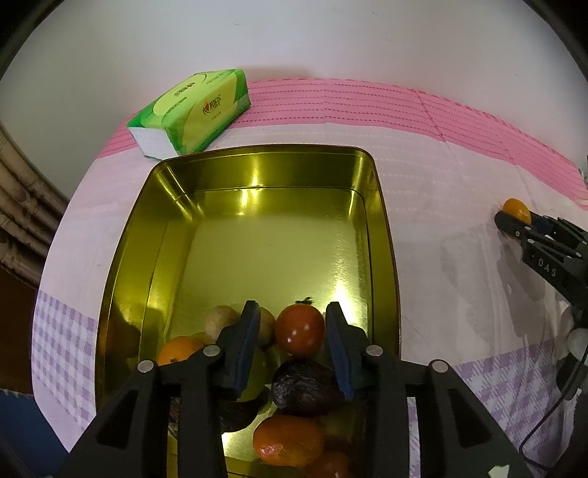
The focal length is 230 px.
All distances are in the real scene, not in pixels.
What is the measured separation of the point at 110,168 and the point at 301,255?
32.9 centimetres

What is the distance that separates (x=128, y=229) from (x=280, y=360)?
0.464ft

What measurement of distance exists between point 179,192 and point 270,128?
12.9 centimetres

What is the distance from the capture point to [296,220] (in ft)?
0.581

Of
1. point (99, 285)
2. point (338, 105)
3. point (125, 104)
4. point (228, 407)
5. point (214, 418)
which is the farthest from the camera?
point (125, 104)

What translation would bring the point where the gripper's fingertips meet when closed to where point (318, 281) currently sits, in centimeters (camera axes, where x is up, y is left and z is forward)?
(1.3, -1.8, 2.5)

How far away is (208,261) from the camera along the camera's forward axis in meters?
0.168

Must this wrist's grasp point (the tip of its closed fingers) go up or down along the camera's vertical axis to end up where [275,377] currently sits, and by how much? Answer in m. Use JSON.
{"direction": "down", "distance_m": 0.036}

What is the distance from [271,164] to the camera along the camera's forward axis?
16.6 cm

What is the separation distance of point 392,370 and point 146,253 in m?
0.182

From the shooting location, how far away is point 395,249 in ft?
0.533

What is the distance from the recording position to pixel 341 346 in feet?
0.265

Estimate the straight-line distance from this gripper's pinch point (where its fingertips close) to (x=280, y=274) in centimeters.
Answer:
3.5

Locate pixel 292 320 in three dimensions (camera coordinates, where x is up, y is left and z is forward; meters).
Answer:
(-0.038, 0.000, 0.119)

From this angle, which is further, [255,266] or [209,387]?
[255,266]

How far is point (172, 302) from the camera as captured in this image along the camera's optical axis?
0.511ft

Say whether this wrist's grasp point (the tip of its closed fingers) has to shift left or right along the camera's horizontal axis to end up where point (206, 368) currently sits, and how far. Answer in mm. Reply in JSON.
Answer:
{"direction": "left", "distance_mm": 30}

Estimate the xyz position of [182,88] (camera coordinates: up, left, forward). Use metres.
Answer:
(0.192, 0.131, 0.196)

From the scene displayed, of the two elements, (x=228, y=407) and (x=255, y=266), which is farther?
(x=255, y=266)

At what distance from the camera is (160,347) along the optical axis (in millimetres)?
141

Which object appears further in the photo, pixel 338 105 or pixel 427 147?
pixel 338 105

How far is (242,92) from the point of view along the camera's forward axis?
0.767 ft

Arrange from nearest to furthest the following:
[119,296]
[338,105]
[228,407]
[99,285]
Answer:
[228,407] < [119,296] < [99,285] < [338,105]

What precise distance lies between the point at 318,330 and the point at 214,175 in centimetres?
14.6

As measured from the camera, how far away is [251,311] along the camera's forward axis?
0.339ft

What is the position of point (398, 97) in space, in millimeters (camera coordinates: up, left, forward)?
(233, -162, 260)

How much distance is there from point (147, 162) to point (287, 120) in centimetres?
18.8
